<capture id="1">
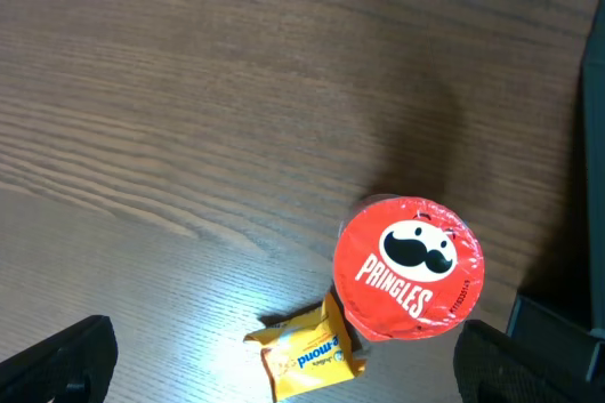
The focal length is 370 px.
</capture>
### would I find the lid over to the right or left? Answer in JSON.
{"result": "right"}

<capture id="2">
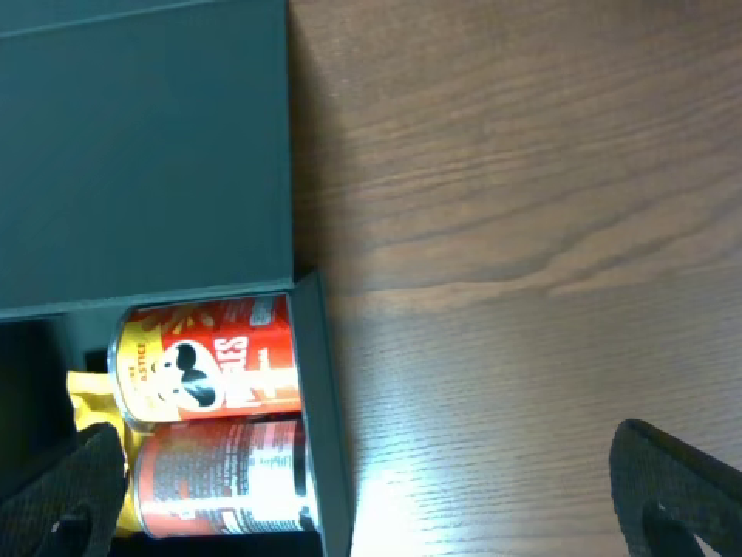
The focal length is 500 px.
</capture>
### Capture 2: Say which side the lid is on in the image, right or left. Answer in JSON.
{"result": "left"}

